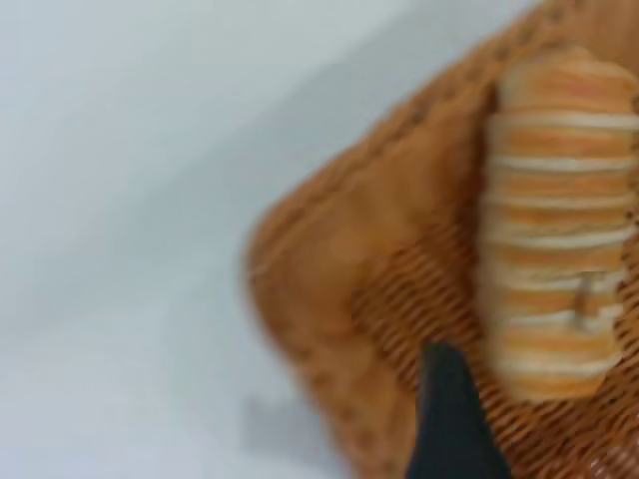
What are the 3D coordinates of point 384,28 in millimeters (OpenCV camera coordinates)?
(33, -122, 342)

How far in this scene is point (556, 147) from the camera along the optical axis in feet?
0.806

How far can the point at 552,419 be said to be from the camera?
0.970 ft

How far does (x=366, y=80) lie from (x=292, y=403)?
0.179 meters

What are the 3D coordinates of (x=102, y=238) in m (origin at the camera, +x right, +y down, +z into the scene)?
(-0.120, -0.005, 0.329)

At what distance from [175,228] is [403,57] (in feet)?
0.512

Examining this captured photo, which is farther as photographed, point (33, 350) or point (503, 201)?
point (33, 350)

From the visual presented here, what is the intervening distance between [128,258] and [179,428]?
0.093 m

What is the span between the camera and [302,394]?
1.038 ft

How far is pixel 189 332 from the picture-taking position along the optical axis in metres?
0.322

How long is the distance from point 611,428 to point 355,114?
203mm

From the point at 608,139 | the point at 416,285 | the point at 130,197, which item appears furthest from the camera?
the point at 130,197

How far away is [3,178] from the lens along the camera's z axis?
334 mm

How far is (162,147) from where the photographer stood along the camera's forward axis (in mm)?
335

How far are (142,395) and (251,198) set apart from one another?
118 millimetres

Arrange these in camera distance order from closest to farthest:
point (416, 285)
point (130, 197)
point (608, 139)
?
point (608, 139) < point (416, 285) < point (130, 197)

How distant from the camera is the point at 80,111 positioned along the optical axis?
33.9 centimetres

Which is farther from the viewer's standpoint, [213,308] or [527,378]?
[213,308]

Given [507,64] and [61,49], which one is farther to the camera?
[61,49]

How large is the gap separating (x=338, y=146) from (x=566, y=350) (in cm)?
15.5

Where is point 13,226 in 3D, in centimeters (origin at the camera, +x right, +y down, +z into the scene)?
(-16.7, -1.1, 33.1)

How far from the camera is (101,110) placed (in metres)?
0.339

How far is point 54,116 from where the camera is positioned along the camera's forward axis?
1.112ft
